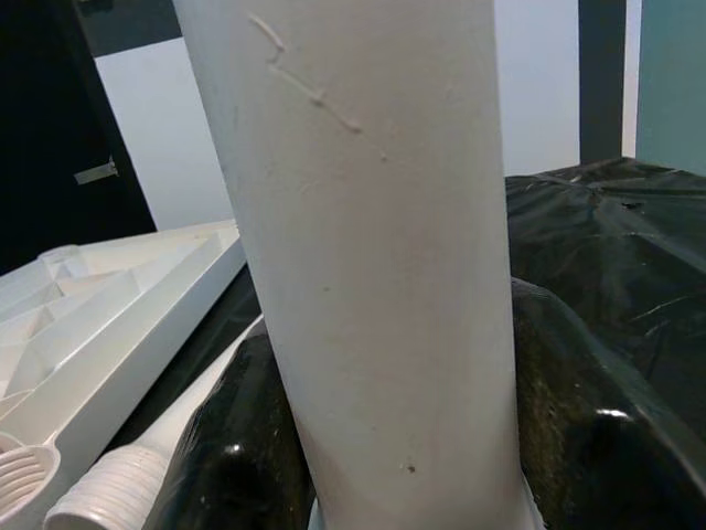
point [216, 319] distance to camera:
35.8 cm
point [224, 260]-point [471, 248] closer to camera:
point [471, 248]
point [603, 158] observed depth:
71.9 cm
point [264, 409]–point [471, 248] distance:
3.5 cm
Distance (point [553, 322], point [522, 314]):
0.5 cm
point [264, 409] z distance from camera:
6.0 cm
distance from camera to point [553, 322]:
6.5 cm
distance camera to point [522, 314]:
6.9 cm
